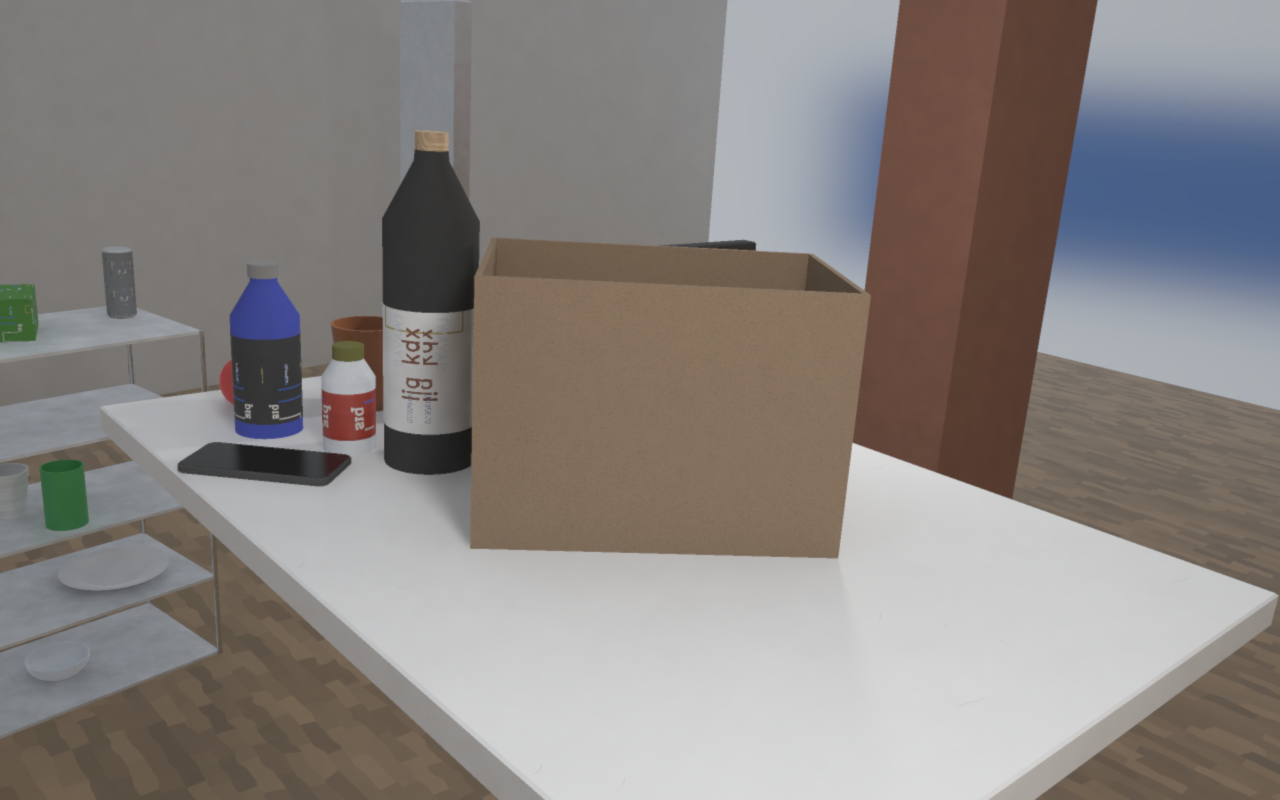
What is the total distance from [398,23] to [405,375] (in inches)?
146.25

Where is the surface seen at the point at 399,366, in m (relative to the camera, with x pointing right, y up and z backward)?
(-0.220, 0.031, -0.980)

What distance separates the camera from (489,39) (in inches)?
184.26

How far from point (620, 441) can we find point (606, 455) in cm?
1.6

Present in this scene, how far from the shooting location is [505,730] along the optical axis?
62.3 centimetres

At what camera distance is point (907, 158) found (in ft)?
6.64

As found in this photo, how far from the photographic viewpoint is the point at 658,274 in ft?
3.28

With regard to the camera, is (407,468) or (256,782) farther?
(256,782)

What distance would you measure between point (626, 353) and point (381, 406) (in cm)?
45.6

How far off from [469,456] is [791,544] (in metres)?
0.33

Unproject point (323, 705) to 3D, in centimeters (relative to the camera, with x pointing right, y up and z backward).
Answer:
(-61.2, -59.0, -206.9)

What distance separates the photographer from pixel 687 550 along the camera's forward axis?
34.21 inches

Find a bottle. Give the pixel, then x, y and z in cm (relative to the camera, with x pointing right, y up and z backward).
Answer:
(429, 315), at (-18.9, 7.6, -96.1)

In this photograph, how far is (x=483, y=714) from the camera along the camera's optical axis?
2.089 feet

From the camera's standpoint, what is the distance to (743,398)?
2.738 feet

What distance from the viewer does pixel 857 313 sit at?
82.1 cm

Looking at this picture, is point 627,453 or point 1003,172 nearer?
point 627,453

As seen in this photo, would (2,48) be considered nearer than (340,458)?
No
